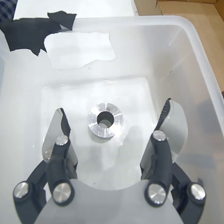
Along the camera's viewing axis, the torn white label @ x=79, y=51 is 0.138 meters out.
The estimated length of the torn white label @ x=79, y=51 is 0.069 meters.
